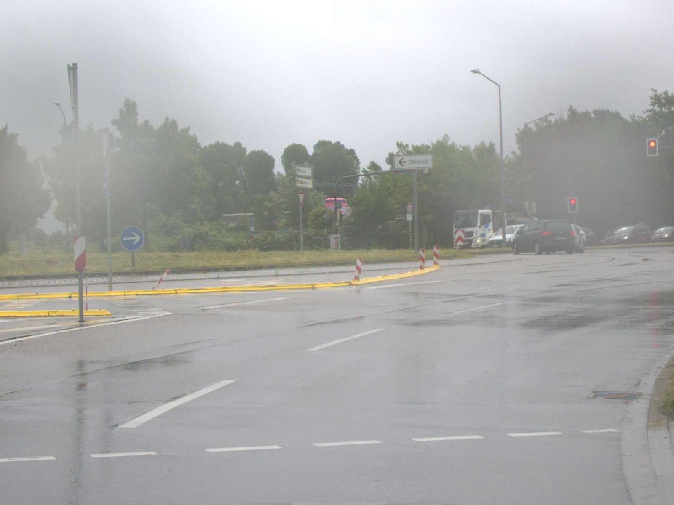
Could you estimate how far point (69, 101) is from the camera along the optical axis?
20774 mm

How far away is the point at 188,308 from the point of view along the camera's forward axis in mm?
23100

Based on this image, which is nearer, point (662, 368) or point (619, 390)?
point (619, 390)

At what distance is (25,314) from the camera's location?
21875mm

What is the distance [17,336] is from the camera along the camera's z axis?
18344 mm

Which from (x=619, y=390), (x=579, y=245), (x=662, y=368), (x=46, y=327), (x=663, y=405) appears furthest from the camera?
(x=579, y=245)

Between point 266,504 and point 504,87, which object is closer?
point 266,504

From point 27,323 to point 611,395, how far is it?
1072 centimetres

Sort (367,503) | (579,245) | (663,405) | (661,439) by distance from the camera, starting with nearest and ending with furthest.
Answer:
(367,503), (661,439), (663,405), (579,245)

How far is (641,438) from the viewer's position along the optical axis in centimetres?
1025

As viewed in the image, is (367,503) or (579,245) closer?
(367,503)

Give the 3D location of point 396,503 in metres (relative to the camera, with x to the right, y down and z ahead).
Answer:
(0.32, 1.34, 7.78)

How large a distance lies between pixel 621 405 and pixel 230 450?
395 cm

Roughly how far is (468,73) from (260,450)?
36557 mm

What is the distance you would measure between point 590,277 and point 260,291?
7.86 metres

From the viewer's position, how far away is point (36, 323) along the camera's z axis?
20.7 metres

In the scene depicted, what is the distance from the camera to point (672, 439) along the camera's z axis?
10067 mm

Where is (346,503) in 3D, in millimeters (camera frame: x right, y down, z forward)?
(49, 1356, 7839)

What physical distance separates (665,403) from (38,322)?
11.6 m

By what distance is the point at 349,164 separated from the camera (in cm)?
4575

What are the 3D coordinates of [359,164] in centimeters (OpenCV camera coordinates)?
(69, -277, 4566)

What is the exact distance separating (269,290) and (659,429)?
704 inches

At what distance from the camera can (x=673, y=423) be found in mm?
10690
